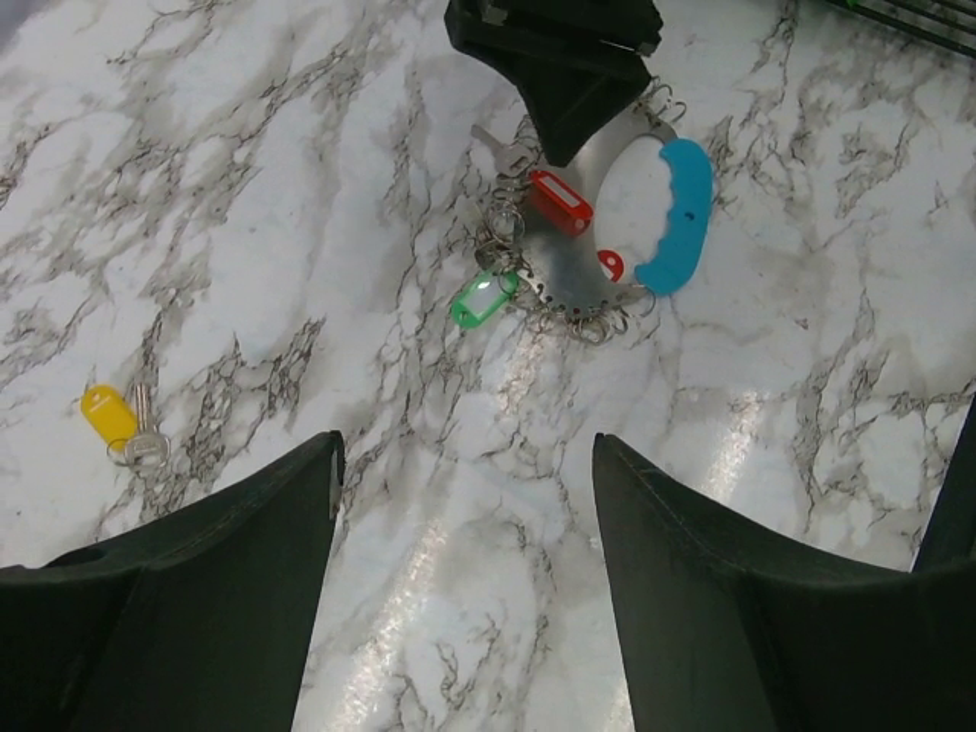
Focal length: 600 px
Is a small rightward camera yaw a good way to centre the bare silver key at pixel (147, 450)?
no

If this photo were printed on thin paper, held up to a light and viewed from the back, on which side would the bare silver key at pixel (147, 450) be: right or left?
right

